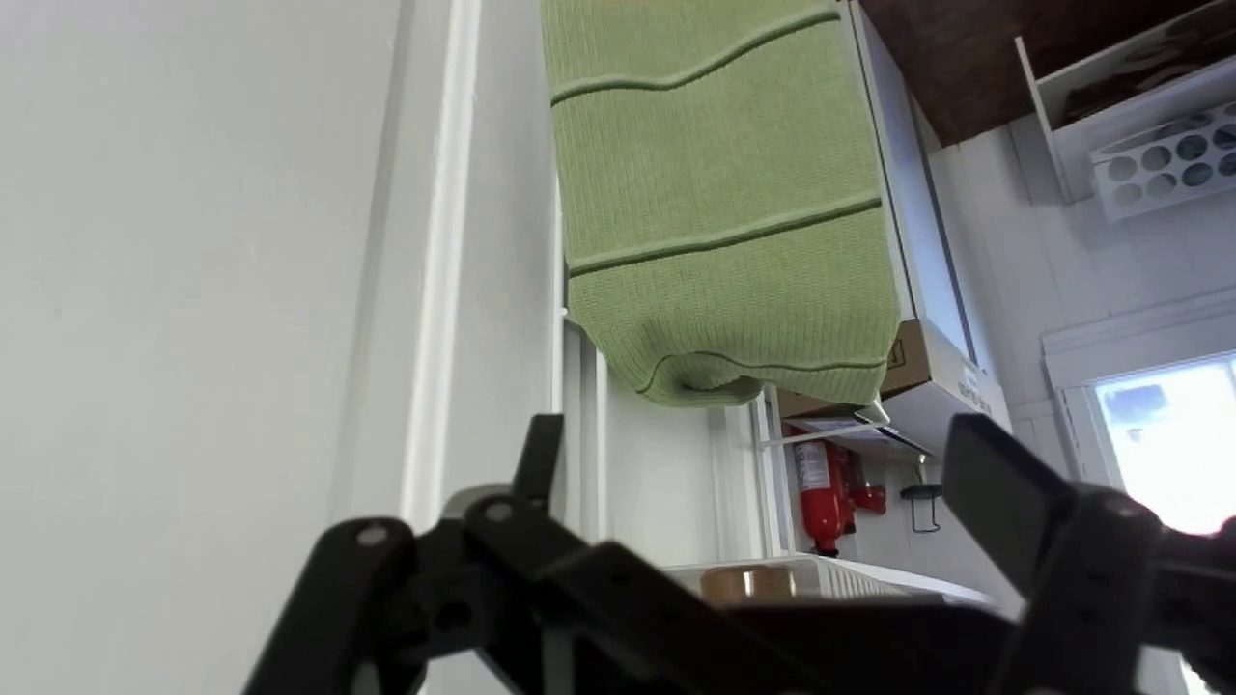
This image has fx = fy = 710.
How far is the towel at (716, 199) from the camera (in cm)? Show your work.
Real span: about 15.3 cm
Endpoints: (563, 214), (879, 185)
Apparent span = sqrt((879 - 563)^2 + (214 - 185)^2) = 317 px
Depth = focal length * real span / apparent span = 710 * 15.3 / 317 = 34.3 cm
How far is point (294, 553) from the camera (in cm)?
23.2
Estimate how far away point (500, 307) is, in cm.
34.6
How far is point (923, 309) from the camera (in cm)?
127.2
